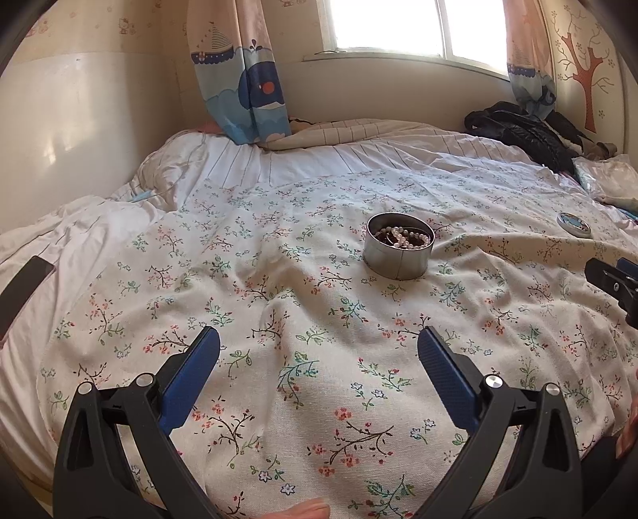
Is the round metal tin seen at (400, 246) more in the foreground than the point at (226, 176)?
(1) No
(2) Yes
2
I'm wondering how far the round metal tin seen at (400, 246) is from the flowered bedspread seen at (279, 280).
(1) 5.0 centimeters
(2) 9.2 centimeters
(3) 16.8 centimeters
3
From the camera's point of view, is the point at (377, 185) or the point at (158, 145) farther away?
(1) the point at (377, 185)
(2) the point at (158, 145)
2
